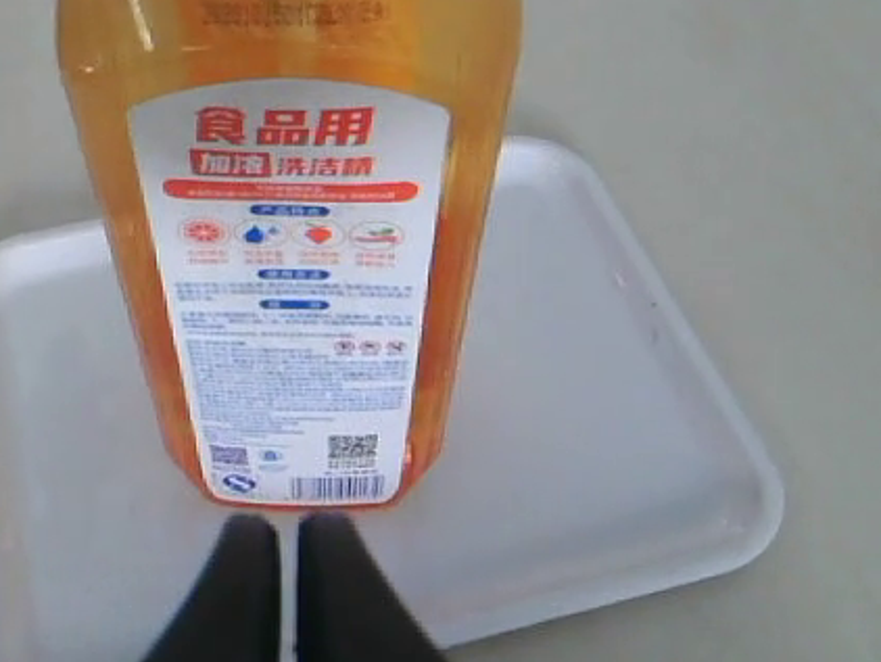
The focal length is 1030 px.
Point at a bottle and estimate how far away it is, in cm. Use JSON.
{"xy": [291, 24], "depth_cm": 18.0}
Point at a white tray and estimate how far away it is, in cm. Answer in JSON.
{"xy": [602, 477], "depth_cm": 35.4}
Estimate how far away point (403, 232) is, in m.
0.221
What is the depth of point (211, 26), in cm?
18.1
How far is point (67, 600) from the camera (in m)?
0.329
